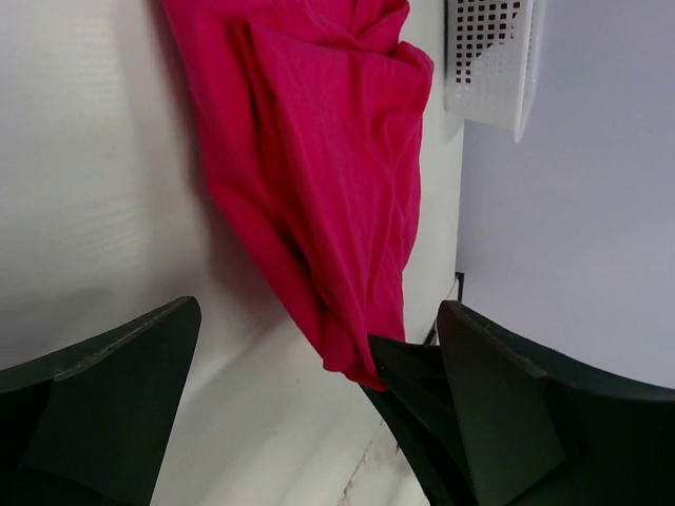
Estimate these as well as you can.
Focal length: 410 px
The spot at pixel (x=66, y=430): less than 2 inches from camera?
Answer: No.
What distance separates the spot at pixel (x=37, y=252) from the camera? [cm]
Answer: Approximately 13.5 centimeters.
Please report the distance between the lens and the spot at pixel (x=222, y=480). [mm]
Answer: Approximately 242 millimeters.
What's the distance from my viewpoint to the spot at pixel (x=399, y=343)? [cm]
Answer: Approximately 21.7 centimeters.
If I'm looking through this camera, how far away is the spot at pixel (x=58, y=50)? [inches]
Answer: Approximately 5.2 inches.
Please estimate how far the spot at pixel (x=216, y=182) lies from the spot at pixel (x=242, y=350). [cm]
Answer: Approximately 10.5 centimeters.
